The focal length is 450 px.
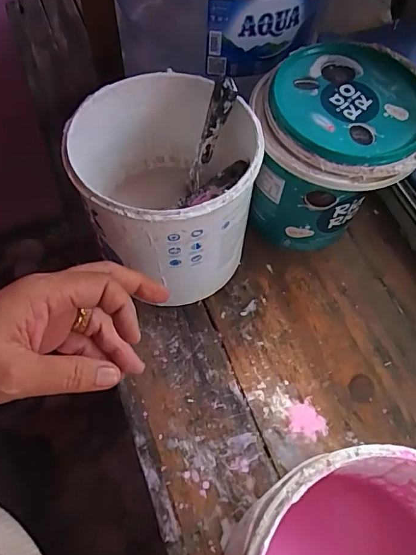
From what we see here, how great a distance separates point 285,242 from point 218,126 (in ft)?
0.565

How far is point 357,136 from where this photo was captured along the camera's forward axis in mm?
411

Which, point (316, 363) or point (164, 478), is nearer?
point (164, 478)

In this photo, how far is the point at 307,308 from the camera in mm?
530

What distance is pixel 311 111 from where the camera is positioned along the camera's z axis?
421 mm

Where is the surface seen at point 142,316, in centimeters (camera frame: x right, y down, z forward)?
(-7.2, 4.1, 51.2)

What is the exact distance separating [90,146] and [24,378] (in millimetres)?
262

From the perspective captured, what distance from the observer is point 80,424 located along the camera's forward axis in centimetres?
107.9

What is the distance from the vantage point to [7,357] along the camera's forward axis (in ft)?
0.813

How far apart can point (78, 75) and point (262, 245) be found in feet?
1.311

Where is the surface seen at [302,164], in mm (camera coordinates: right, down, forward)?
(89, -106, 413)

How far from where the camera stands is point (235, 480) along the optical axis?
44.3 cm

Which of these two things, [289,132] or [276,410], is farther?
[276,410]

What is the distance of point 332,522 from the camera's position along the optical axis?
15.00 inches

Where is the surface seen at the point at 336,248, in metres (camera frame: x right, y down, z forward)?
(0.163, -0.037, 0.568)

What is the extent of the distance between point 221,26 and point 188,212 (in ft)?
0.754

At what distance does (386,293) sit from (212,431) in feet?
0.852

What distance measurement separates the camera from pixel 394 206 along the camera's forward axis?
583mm

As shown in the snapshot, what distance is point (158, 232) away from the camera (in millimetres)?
385

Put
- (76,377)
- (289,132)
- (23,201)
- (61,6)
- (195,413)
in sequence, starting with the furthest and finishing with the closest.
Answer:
(23,201), (61,6), (195,413), (289,132), (76,377)

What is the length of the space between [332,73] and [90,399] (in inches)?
35.44

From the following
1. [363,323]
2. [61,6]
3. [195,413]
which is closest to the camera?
[195,413]

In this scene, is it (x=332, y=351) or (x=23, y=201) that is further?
(x=23, y=201)
